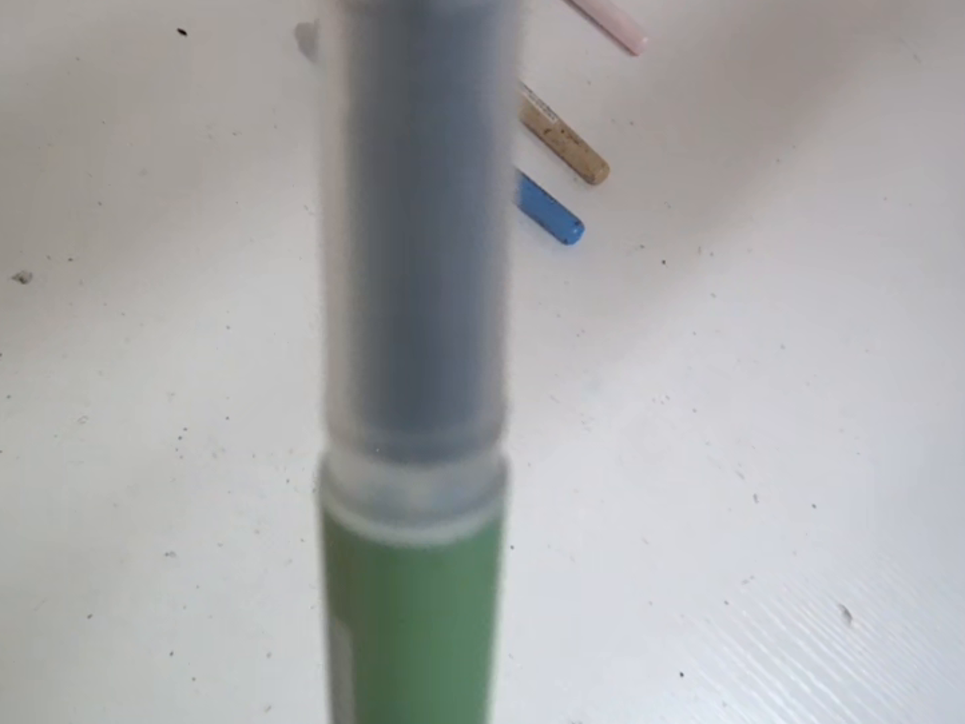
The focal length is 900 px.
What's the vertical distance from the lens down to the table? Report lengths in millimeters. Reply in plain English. The camera is at 263 millimetres.
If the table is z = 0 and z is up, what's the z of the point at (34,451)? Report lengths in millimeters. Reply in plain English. It's 0 millimetres up.
